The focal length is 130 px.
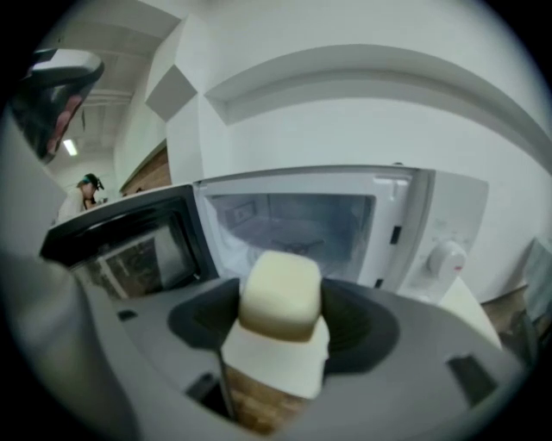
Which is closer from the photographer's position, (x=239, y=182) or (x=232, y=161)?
(x=239, y=182)

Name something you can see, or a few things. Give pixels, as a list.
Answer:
- open white microwave [435, 237]

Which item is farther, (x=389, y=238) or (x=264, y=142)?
(x=264, y=142)

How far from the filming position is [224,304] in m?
0.069

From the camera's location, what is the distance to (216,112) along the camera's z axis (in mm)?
570

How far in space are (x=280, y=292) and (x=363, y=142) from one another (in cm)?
61.4

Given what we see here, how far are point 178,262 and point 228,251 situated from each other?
0.116 metres

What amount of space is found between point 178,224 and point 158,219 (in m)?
0.040

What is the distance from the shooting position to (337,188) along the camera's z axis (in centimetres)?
13.5

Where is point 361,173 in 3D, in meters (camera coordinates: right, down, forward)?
(0.089, -0.046, 0.119)

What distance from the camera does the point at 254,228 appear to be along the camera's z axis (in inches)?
16.42

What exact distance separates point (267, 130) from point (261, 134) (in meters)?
0.039

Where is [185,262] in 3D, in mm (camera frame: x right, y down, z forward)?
(-197, 97, 237)

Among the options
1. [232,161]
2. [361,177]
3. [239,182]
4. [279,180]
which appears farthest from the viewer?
[232,161]

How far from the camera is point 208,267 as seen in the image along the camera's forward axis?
260 mm

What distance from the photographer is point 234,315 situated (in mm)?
78

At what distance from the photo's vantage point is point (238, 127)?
63.1 centimetres

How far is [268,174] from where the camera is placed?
0.525ft
